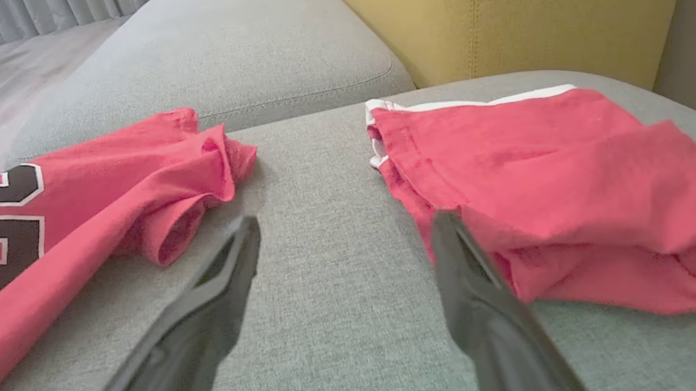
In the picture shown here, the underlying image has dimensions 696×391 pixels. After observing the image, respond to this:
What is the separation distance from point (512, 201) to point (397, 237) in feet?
0.224

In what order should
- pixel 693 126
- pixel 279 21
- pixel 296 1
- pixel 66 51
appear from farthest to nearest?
pixel 66 51, pixel 296 1, pixel 279 21, pixel 693 126

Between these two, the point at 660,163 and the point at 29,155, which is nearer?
the point at 660,163

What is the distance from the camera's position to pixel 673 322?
16.7 cm

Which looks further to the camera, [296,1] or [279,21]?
[296,1]

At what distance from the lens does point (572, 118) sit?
249 millimetres

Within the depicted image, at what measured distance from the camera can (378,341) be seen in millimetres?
177

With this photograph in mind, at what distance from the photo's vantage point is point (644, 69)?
57.6cm

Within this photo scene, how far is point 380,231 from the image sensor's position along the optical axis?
0.750 ft

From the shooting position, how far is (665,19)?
539 millimetres

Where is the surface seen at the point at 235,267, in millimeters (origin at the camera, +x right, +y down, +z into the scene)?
(-24, 15, 89)

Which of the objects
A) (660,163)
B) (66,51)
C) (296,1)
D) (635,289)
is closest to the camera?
(635,289)

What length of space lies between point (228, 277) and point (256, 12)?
2.582 feet

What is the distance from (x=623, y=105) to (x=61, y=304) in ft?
1.313

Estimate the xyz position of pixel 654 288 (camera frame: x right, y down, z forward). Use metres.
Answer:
(0.118, 0.036, 0.164)

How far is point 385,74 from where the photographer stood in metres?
0.563

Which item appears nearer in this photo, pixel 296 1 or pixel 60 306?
pixel 60 306

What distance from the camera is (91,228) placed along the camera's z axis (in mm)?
209

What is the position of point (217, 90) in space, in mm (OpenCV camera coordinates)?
(-166, -134, 540)

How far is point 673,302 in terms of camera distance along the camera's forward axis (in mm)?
162

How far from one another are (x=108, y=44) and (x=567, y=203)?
904 mm

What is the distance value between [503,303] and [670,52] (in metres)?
0.670
